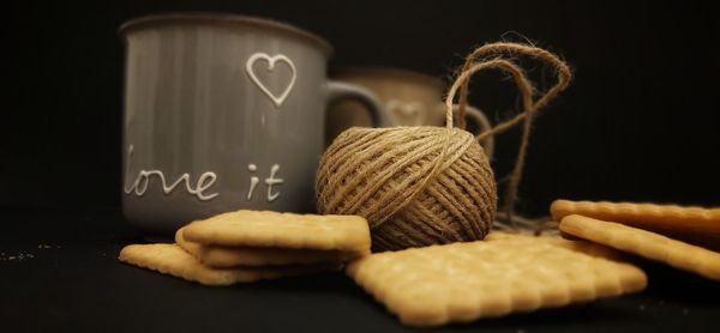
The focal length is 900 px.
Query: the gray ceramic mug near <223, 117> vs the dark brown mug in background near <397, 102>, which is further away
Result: The dark brown mug in background sits farther back.
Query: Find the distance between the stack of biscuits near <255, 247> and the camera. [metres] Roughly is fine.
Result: Looks like 0.28 metres.
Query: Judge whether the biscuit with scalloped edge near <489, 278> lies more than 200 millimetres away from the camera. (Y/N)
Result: Y
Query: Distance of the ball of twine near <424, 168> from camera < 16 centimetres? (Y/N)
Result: N
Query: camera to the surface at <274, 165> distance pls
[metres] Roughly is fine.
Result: 0.35 metres or so.
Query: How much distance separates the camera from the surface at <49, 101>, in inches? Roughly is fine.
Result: Estimated at 19 inches.
